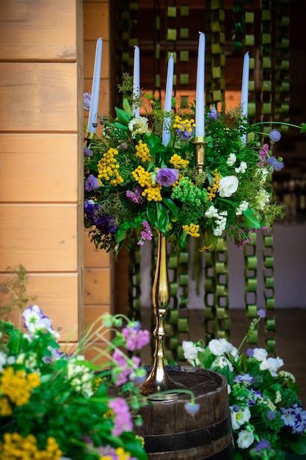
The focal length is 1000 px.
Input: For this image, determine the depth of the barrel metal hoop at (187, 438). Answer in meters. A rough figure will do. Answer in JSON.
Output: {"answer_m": 3.85}
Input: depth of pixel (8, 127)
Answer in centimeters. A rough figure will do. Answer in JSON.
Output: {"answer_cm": 405}
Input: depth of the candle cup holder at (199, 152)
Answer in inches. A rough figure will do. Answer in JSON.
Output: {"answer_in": 157}
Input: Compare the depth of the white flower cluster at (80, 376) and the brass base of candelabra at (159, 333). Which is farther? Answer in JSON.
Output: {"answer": "brass base of candelabra"}
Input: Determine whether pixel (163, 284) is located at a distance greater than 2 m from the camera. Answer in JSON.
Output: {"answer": true}
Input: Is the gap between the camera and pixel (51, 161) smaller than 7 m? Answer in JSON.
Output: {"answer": true}
